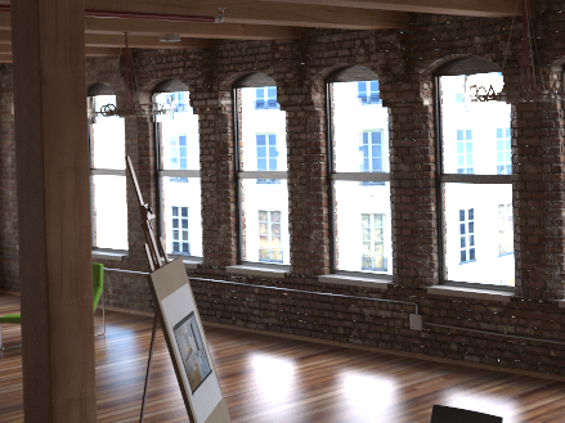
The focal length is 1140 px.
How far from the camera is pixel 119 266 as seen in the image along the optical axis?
1442cm

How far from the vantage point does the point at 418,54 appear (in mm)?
10503

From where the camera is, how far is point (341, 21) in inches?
393

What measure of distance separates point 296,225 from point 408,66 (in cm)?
229

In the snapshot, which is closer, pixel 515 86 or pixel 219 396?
pixel 219 396

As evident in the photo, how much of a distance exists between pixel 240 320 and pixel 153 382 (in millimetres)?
2440

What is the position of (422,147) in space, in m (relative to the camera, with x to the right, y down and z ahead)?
(1.32, -0.60, 10.67)

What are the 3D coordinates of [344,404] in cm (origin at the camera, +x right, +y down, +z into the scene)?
(50, 154, 930)

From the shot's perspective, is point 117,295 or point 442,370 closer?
point 442,370

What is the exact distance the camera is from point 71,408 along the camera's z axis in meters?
6.58

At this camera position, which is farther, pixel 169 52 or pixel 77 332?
pixel 169 52

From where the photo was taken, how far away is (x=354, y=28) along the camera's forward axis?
10.5 meters

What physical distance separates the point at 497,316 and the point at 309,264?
7.95ft

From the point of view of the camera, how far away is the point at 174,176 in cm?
1372

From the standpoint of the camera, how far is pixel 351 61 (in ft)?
36.6

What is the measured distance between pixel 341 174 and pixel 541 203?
258 centimetres

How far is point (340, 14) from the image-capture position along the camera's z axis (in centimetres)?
995

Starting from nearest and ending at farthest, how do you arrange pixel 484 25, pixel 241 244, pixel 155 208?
1. pixel 484 25
2. pixel 241 244
3. pixel 155 208

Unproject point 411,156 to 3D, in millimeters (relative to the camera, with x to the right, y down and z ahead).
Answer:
(1216, -522, 10731)

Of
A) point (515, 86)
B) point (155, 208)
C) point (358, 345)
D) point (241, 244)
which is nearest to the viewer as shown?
point (515, 86)

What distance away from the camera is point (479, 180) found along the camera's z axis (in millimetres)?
10349

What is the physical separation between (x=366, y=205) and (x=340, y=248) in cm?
60

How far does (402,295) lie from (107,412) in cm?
305
